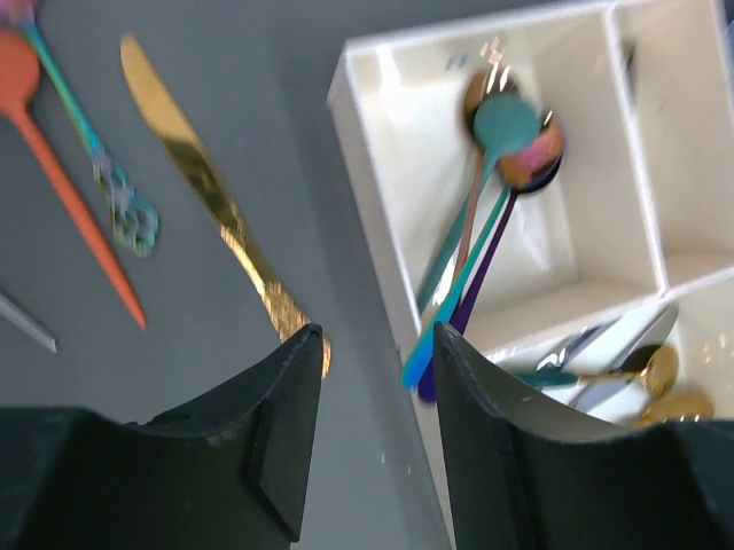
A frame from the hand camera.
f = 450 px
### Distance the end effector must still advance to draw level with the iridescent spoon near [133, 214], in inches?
4.4 in

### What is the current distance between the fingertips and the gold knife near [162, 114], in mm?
201 mm

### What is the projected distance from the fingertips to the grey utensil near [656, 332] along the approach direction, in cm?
10.3 cm

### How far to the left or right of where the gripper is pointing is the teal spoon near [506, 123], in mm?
82 mm right

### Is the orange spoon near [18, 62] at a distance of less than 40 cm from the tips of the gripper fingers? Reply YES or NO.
YES

